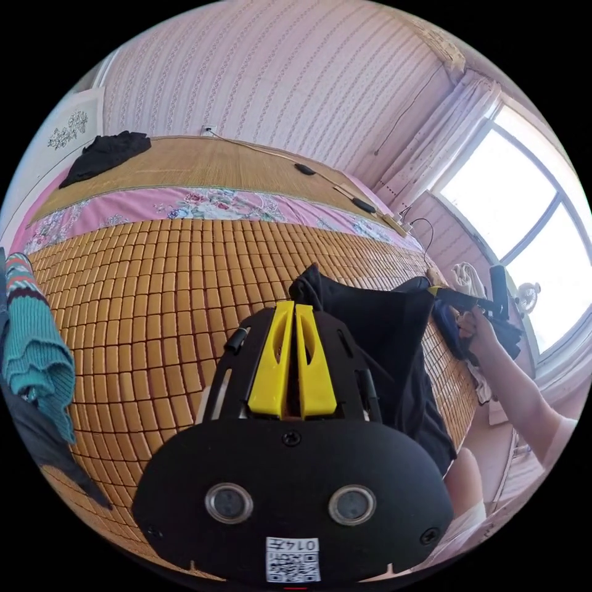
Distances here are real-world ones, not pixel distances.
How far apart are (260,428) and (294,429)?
11mm

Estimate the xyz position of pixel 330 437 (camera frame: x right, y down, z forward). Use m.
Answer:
(0.010, 0.044, 0.046)

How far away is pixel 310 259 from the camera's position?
0.495m

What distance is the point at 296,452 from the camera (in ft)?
0.136

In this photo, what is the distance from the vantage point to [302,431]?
4.8 centimetres

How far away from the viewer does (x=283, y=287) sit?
40.0cm

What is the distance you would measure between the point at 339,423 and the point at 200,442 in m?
0.048

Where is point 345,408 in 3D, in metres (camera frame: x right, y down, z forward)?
(0.018, 0.042, 0.059)

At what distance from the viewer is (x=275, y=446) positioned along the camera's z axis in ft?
0.141

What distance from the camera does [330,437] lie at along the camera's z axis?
46 millimetres

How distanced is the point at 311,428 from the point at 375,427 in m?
0.023

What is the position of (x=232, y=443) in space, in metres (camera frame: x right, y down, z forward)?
(-0.021, 0.046, 0.043)

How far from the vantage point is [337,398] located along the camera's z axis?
0.209ft

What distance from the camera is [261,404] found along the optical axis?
0.061m

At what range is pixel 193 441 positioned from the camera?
1.60 inches
